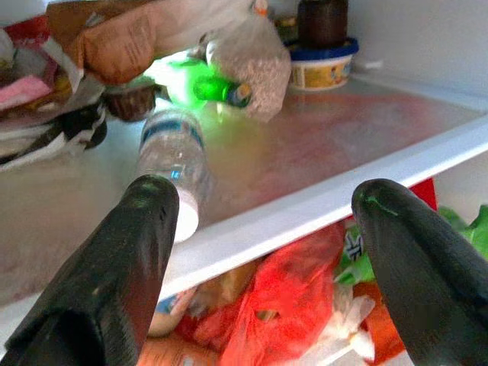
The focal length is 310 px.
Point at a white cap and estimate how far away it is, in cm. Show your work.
Position in the image: (187, 224)
Endpoints: (186, 238), (188, 191)
Size in pixels = sqrt((188 - 186)^2 + (238 - 191)^2) = 47 px
Real size ≈ 2.5 cm
Distance from the camera = focal length * real size / size in pixels = 310 * 2.5 / 47 = 16.5 cm
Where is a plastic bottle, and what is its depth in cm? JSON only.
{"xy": [171, 152], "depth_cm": 20.1}
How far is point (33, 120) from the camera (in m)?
0.312
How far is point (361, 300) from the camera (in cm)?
29.7
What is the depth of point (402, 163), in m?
0.234
